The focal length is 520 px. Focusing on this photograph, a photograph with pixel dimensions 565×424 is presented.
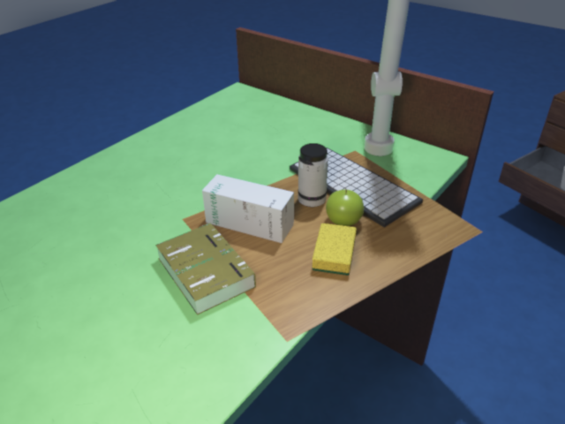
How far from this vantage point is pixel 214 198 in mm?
1053

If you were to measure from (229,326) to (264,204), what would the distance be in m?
0.25

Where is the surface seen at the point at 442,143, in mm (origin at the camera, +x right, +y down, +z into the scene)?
(418, -179, 1354)

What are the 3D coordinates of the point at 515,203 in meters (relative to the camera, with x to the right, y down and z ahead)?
(1.165, -0.042, 2.602)

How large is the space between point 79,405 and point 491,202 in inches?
90.95

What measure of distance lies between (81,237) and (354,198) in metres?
0.57

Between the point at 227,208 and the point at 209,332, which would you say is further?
the point at 227,208

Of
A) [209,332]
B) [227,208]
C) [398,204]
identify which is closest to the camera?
[209,332]

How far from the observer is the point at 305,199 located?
1.13 m

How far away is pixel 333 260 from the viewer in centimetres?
96.6

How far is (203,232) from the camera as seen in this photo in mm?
1026

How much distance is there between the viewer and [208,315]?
0.90 metres

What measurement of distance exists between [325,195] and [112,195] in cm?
49.2

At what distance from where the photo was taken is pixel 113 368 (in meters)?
0.82

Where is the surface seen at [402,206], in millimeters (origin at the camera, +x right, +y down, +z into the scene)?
(258, -12, 1118)

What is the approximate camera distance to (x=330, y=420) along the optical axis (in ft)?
5.54

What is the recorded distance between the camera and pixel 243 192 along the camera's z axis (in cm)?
104.8

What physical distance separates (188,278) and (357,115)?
781mm

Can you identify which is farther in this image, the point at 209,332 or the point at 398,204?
the point at 398,204

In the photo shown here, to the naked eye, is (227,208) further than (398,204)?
No

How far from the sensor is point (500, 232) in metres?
2.43

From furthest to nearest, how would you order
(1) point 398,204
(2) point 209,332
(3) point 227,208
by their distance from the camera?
(1) point 398,204 > (3) point 227,208 > (2) point 209,332

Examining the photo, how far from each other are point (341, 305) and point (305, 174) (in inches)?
12.02
